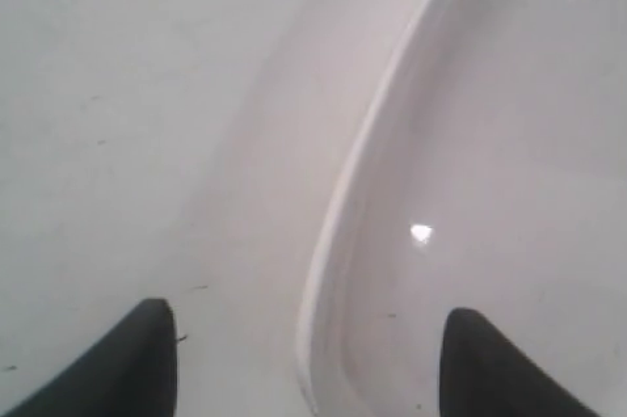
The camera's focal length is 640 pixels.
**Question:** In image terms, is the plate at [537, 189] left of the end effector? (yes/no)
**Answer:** No.

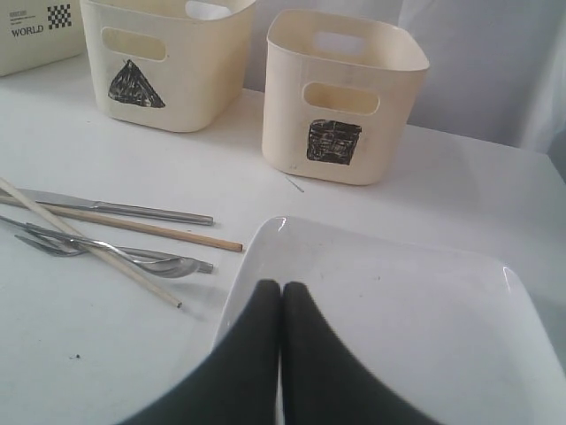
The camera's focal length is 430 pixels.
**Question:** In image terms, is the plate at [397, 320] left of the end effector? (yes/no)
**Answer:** No.

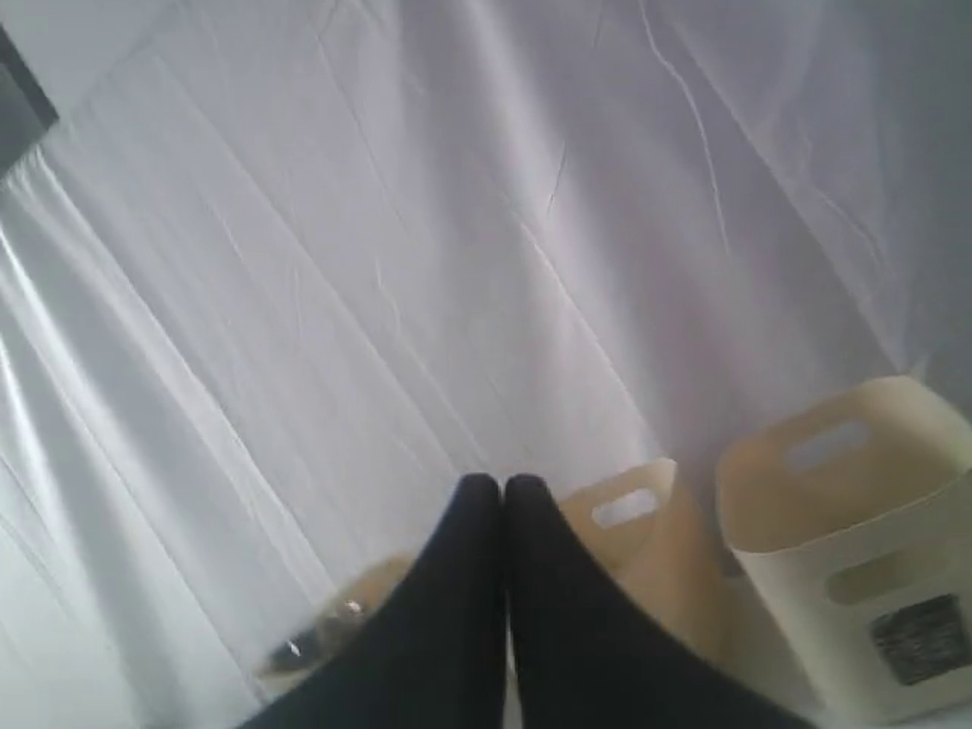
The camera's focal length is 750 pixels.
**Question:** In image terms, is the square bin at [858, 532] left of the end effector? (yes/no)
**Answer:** No.

